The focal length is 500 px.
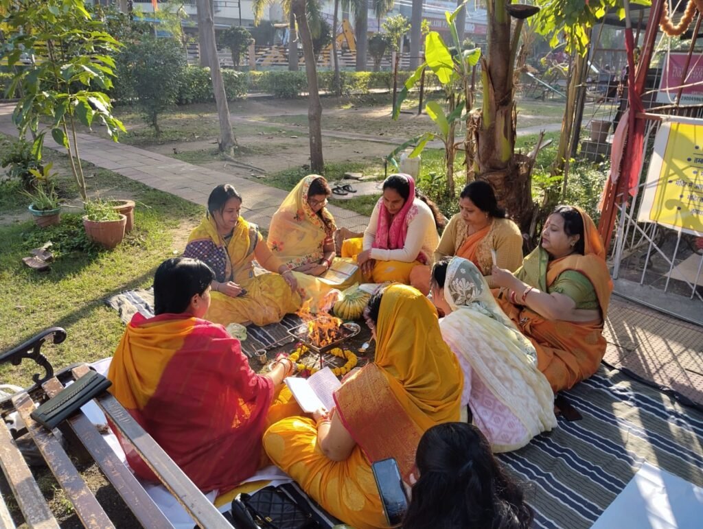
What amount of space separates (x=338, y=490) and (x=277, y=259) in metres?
2.74

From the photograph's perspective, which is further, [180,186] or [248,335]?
[180,186]

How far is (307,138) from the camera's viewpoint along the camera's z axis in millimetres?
14250

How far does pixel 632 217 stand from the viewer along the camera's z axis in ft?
18.7

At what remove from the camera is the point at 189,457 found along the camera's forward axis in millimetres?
2385

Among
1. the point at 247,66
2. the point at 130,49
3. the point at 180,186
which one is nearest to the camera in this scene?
the point at 180,186

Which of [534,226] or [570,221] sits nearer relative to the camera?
[570,221]

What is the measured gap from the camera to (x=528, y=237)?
5.48m

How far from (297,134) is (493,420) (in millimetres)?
13370

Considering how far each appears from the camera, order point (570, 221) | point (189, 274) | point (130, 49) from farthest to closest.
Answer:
point (130, 49) → point (570, 221) → point (189, 274)

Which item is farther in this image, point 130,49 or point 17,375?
point 130,49

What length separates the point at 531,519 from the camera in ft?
5.03

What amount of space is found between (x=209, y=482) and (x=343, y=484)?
0.69 m

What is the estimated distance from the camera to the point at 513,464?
2842 mm

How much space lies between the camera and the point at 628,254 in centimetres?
579

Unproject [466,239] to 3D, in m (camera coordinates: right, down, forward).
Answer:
(0.99, -0.22, 4.27)

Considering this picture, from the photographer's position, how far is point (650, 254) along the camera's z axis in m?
6.00

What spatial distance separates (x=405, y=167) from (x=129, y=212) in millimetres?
4162

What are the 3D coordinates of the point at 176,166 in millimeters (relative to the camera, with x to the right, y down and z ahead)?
(-3677, -2066, 10453)

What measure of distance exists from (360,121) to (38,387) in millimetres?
16882

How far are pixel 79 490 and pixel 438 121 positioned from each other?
5.97m

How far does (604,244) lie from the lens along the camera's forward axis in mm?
4980

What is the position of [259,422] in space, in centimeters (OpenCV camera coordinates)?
(-48, 83, 261)
